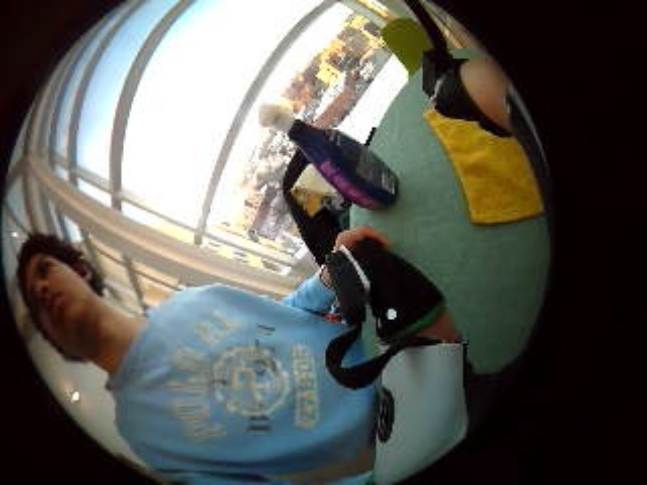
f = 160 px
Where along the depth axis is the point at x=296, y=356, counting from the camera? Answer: I'd estimate 22.3 centimeters.
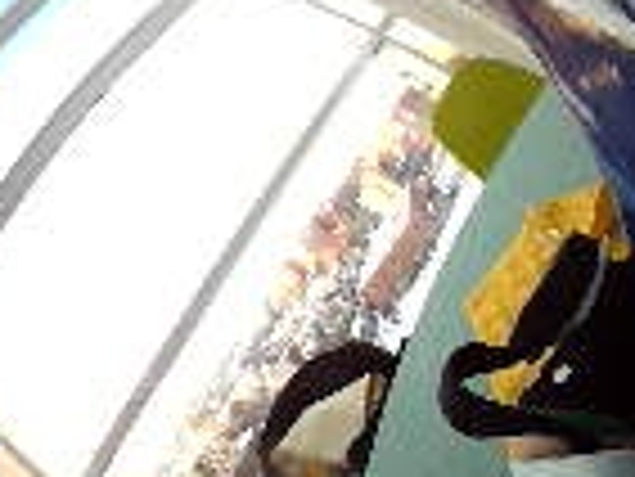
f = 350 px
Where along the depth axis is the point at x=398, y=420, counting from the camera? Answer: I'd estimate 46.8 centimeters.
